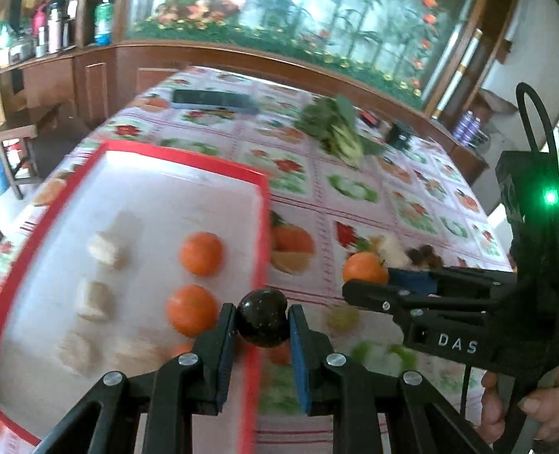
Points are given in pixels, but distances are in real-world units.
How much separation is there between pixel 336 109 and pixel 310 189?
0.218 meters

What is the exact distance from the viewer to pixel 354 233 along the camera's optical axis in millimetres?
295

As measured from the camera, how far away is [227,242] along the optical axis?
8.95 inches

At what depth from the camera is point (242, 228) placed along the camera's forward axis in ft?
0.802

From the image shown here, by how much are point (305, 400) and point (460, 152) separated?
168.3 cm

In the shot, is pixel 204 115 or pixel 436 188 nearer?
pixel 204 115

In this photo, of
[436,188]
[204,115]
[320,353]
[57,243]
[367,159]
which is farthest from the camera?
[436,188]

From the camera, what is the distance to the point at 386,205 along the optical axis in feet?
1.177

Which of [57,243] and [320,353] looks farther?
[57,243]

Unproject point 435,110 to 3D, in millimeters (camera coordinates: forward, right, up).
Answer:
(1225, 956, 719)

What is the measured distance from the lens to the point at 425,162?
22.11 inches

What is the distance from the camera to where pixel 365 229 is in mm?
306

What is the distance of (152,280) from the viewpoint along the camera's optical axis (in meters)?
0.179

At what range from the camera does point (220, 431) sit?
0.121 meters

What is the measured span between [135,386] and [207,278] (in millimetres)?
137

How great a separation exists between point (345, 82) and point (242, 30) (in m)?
0.566

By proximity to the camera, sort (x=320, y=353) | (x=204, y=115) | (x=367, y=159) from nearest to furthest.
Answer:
(x=320, y=353) → (x=204, y=115) → (x=367, y=159)

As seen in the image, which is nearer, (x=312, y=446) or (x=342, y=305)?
(x=312, y=446)

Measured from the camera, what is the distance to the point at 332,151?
1.341 feet

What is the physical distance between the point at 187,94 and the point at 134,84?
3.227 ft

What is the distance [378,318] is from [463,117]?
158.4 cm

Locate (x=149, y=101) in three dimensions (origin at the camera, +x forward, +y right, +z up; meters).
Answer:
(0.365, -0.220, 0.224)

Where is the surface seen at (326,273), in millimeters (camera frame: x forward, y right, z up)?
(244, 46, -45)
